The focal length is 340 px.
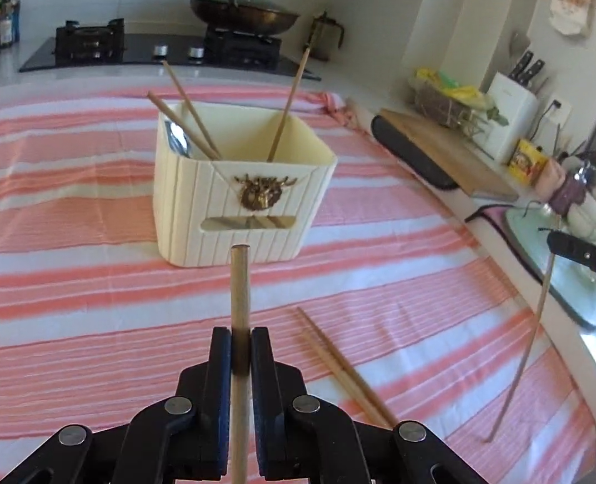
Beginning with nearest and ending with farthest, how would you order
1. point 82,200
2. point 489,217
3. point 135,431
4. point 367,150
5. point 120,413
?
point 135,431, point 120,413, point 82,200, point 489,217, point 367,150

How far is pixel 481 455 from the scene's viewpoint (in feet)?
0.859

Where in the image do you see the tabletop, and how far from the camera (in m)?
[17,327], 0.210 m

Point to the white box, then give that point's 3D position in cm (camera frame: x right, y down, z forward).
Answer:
[240,210], at (-5.1, -2.8, 30.1)

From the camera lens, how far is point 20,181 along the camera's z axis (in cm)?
33.0

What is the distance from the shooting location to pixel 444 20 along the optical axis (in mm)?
854

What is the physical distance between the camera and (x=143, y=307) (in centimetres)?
27.6

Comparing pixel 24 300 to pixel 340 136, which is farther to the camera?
pixel 340 136

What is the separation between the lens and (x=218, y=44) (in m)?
0.826

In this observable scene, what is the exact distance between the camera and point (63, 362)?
0.691 feet

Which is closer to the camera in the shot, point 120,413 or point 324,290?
point 120,413

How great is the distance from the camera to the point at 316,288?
14.28 inches

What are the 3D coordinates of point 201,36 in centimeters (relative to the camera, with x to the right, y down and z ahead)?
(-30.4, -72.0, 100.3)

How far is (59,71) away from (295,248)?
1.982 feet

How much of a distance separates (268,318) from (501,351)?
322 mm

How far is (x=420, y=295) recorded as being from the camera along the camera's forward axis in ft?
1.355

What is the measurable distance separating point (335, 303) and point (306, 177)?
13.6cm

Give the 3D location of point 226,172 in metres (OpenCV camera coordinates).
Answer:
(-0.056, -0.056, 0.267)

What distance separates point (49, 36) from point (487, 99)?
1352 mm
